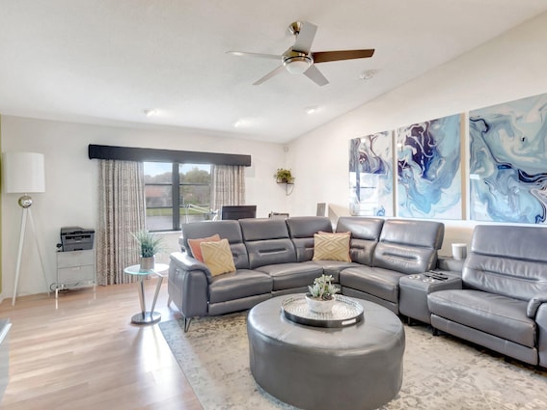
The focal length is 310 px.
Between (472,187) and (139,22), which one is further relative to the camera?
(472,187)

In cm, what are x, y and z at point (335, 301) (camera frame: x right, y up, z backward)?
(51, -80, -260)

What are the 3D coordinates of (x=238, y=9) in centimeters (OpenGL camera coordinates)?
(-29, 165, -262)

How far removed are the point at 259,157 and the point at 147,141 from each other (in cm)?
224

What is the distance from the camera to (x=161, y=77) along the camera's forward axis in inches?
142

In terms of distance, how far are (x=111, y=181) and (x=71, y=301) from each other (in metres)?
1.84

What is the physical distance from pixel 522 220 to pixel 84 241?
5.46m

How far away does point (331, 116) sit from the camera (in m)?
5.48

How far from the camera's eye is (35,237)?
4.38 metres

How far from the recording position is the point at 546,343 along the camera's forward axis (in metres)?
2.22

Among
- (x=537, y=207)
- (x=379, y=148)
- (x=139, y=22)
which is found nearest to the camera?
(x=139, y=22)

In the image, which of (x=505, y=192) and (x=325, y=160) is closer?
(x=505, y=192)

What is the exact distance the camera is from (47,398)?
6.82ft

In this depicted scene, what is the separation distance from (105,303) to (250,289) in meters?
2.07

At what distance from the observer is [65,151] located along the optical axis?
15.3 feet

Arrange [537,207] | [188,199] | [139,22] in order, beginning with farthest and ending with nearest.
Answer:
[188,199] > [537,207] > [139,22]

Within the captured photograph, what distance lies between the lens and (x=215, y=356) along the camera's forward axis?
8.60 ft

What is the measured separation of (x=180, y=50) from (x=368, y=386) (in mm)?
3287

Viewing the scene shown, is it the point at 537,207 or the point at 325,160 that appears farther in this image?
the point at 325,160

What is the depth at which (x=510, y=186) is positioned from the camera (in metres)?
3.30

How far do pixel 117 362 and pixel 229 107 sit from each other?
358 cm

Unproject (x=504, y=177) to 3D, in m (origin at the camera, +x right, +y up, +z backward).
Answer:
(2.46, 0.30, -3.35)

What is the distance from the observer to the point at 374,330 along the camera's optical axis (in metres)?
2.09
